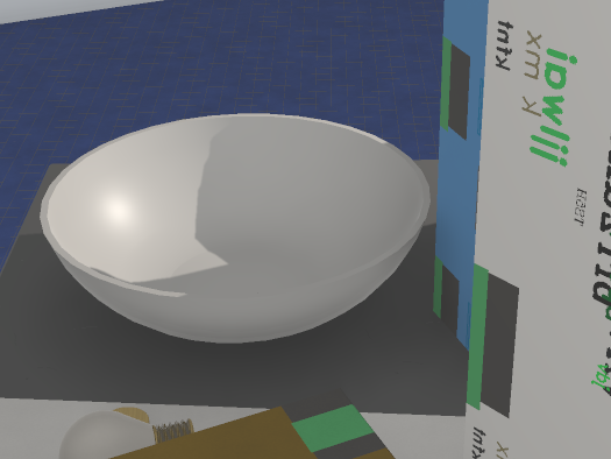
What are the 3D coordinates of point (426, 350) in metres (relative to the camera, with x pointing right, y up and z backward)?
(0.051, -0.051, -0.493)

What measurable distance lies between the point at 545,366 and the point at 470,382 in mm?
35

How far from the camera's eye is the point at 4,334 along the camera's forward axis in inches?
20.13

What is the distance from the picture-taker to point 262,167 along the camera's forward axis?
0.583m

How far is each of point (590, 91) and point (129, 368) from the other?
262 mm

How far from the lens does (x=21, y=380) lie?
0.483m

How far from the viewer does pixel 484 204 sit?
332 millimetres

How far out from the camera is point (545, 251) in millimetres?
320

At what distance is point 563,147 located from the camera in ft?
0.989

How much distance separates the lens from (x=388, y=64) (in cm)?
262.8

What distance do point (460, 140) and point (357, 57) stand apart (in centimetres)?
223.9

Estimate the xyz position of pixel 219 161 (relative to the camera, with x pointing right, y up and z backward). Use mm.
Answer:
(-42, 34, -583)

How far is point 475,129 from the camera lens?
1.454ft

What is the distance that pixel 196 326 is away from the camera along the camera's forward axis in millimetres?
457

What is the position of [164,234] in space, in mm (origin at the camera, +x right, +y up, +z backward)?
(-67, -2, -562)
